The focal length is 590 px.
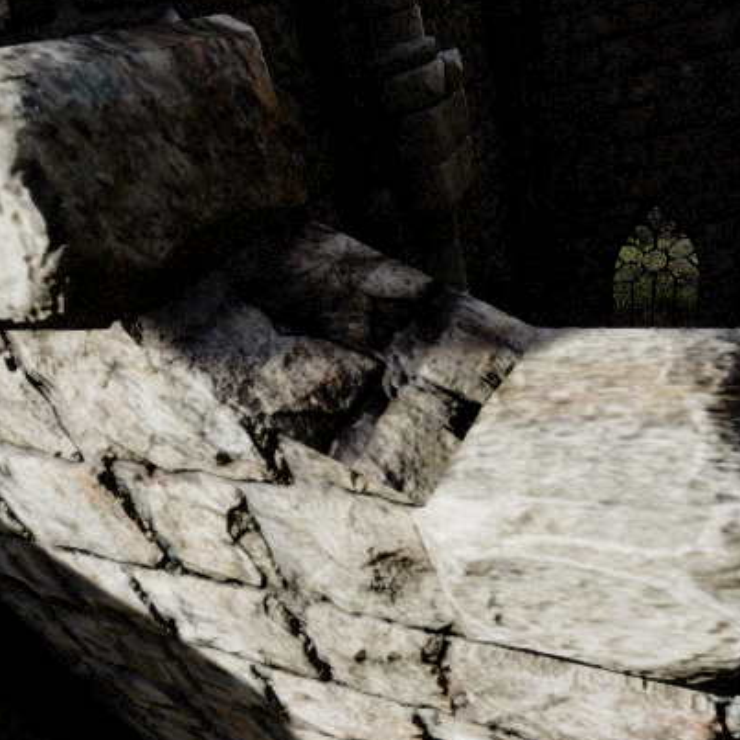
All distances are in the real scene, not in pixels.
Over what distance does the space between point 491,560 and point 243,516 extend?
656 mm

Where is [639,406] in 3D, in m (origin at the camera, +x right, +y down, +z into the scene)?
(0.59, 0.08, 1.25)

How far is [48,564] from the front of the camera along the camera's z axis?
7.30ft

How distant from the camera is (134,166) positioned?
1.23 meters

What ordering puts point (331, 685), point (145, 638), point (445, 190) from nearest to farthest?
point (331, 685) < point (145, 638) < point (445, 190)

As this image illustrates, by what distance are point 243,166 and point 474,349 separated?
2.36 ft

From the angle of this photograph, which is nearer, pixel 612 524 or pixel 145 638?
pixel 612 524

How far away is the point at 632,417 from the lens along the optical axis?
1.22m

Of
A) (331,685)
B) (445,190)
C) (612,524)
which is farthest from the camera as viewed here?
(445,190)

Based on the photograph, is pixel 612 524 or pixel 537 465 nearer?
pixel 612 524

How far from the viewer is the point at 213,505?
1483 mm

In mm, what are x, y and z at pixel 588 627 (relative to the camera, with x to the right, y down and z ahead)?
(446, 525, 1123)

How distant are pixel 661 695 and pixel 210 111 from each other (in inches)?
64.6

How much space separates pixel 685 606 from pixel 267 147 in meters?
1.41

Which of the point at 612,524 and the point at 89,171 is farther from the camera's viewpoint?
the point at 89,171

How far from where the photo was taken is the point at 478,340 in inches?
61.2

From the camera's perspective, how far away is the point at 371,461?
1204mm

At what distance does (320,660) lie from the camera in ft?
5.84

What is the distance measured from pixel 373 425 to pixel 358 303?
402mm

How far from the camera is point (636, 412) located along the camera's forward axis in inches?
48.7

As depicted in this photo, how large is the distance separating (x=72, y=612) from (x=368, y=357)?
6.48 ft

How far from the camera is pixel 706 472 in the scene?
3.40 feet

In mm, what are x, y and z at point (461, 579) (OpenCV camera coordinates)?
(196, 446, 1193)
